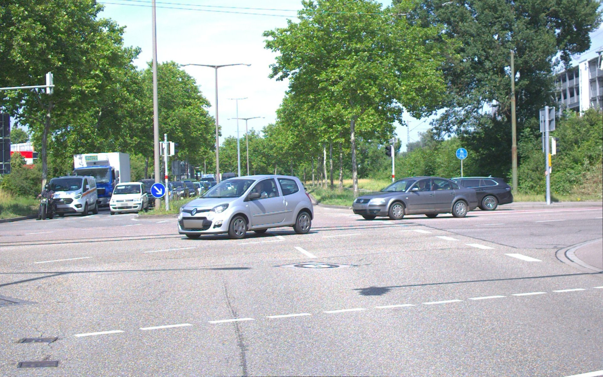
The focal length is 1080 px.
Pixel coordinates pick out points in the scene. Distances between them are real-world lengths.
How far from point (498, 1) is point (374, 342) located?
184ft

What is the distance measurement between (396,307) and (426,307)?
33 cm

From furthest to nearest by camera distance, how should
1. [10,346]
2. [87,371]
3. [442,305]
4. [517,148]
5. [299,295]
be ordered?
[517,148] > [299,295] > [442,305] > [10,346] > [87,371]

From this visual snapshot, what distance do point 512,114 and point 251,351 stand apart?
62.6 metres

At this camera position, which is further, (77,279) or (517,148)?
(517,148)

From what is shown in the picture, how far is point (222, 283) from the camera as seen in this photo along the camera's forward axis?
14.3 m

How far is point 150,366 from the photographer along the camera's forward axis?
844 centimetres

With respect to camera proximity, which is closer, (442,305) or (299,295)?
(442,305)

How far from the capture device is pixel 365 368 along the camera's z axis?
8.19 m

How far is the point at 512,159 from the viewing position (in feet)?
222

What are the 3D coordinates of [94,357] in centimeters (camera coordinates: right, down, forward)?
(-166, 140, 872)

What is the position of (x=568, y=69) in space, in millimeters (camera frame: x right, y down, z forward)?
(16418, -7002, 65691)

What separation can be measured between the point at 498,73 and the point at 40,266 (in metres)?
49.2

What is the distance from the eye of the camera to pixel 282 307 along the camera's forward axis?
38.8ft

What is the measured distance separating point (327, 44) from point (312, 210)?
32595 mm

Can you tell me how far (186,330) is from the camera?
400 inches

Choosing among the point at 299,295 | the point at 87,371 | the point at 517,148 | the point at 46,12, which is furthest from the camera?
the point at 517,148

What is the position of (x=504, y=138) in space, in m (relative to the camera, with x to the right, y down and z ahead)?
(12.87, -2.87, 67.48)

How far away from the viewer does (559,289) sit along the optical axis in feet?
44.8

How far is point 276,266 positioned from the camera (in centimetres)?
1701

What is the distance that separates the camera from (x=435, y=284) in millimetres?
14283

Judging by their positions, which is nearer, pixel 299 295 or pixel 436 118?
pixel 299 295

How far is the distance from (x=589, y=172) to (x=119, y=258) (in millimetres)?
43598
